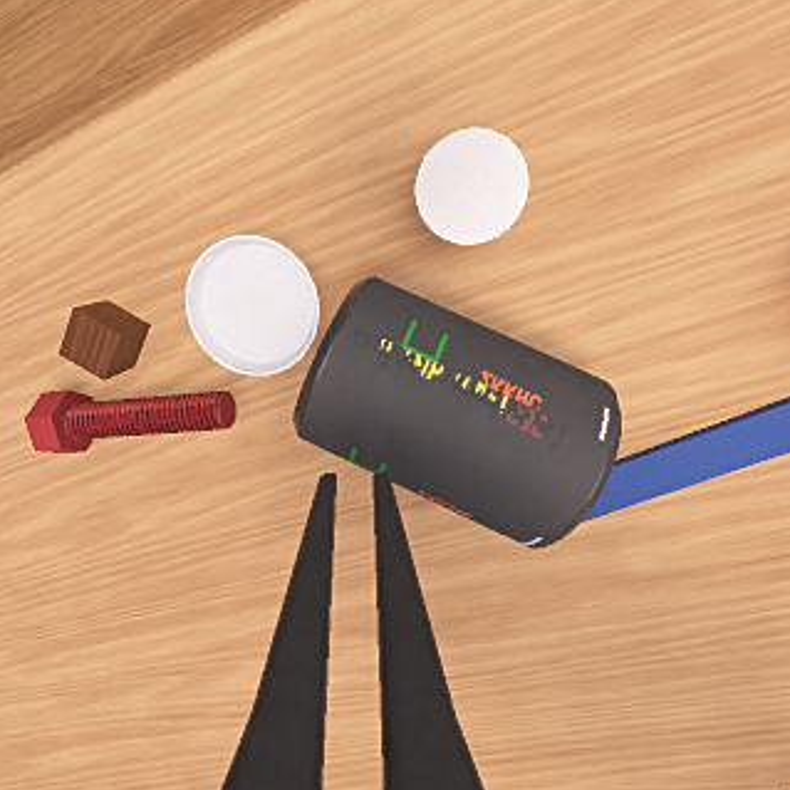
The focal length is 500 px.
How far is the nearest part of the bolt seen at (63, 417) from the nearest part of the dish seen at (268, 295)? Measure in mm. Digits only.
11
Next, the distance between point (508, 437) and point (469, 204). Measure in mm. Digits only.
86
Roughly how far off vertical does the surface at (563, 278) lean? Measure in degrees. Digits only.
90
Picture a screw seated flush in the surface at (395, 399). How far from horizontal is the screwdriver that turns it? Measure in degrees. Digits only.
79
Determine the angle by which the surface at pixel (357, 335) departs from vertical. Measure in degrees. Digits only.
55
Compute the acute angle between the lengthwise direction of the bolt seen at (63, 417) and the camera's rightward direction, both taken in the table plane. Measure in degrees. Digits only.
7
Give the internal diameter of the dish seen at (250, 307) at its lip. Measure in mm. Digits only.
65
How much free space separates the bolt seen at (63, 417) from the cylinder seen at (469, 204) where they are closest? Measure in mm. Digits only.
127
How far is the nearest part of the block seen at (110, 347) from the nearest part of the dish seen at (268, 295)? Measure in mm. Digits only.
27
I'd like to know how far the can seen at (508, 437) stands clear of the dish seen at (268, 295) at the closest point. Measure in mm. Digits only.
13
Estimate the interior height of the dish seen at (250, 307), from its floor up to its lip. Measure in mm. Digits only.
8
